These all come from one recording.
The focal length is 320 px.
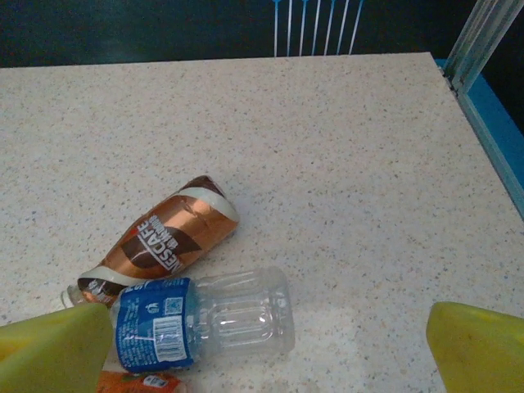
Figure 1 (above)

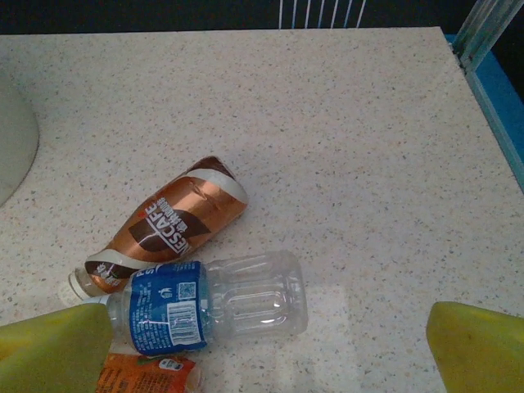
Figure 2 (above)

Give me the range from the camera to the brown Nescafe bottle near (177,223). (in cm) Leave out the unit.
24.7
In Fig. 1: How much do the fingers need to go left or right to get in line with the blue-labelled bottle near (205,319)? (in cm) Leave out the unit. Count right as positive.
-4.1
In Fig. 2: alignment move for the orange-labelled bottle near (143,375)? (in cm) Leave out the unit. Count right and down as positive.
(-7.5, +11.2)
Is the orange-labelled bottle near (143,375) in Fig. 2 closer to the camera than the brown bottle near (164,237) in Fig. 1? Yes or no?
Yes.
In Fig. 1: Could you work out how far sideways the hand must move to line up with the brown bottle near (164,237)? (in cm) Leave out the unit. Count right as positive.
-8.0
